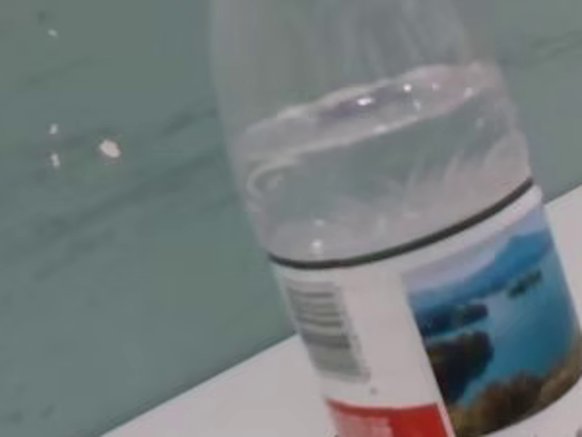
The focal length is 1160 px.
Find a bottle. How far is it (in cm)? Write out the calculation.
Pixel: (375, 142)
Opposite edges: (259, 238), (527, 158)
Size in pixels = √((527 − 259)² + (238 − 158)²) = 280 px
Real size ≈ 6.0 cm
Depth = focal length × real size ÷ size in pixels = 1160 × 6.0 ÷ 280 = 24.9 cm
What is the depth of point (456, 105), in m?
0.240
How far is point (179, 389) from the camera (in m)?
0.567
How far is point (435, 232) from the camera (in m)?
0.241
